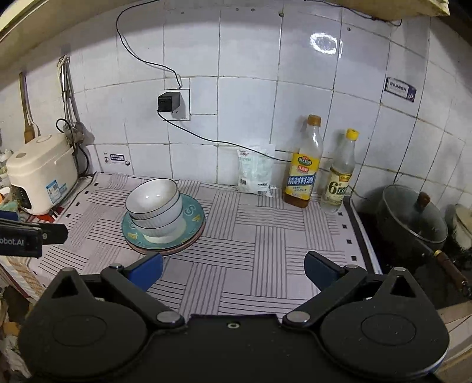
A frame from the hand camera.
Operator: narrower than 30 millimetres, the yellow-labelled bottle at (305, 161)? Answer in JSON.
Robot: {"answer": false}
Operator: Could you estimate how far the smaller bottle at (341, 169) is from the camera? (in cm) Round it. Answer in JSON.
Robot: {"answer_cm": 54}
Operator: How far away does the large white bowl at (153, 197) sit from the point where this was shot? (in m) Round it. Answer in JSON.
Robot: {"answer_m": 0.48}
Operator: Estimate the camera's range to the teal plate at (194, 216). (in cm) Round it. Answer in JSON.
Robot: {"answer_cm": 53}
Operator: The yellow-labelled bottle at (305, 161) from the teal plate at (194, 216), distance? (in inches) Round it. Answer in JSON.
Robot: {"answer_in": 12}
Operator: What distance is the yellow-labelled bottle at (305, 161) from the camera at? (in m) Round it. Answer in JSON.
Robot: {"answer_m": 0.54}
